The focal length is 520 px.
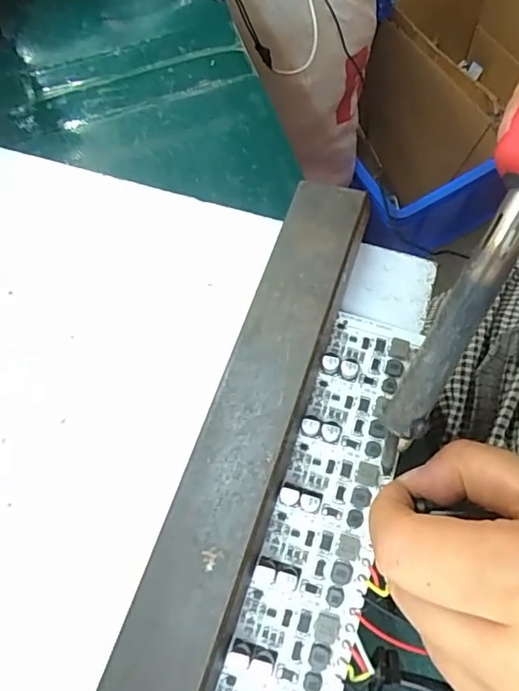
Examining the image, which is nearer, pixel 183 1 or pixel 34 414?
pixel 34 414

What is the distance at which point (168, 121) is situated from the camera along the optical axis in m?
0.284

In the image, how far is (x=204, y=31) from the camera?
302 millimetres

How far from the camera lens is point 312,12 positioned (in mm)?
571

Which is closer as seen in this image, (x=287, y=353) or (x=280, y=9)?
(x=287, y=353)

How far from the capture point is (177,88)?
0.956 feet

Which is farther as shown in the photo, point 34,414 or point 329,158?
point 329,158

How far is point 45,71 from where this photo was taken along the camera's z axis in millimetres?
305

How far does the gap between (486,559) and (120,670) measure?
111 millimetres

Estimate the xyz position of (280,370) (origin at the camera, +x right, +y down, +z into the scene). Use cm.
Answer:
(0.8, 0.8, 18.3)

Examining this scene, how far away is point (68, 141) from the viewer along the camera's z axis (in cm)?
28.7

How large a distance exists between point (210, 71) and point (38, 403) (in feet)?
0.672

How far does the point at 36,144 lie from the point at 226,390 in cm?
19.2

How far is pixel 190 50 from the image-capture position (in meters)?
0.299

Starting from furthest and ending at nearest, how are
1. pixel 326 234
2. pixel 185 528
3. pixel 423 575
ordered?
pixel 326 234 → pixel 185 528 → pixel 423 575

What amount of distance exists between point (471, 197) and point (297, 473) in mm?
819

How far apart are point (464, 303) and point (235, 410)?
0.084 meters

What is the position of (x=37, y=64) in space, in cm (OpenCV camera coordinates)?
(-12.5, -16.3, 30.9)

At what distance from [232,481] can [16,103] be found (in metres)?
0.249

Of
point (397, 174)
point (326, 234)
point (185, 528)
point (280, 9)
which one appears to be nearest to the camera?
point (185, 528)

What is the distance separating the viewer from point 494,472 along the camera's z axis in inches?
6.11

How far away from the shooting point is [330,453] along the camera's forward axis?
0.186 m

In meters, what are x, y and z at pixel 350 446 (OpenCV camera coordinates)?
(0.034, 0.036, 0.187)
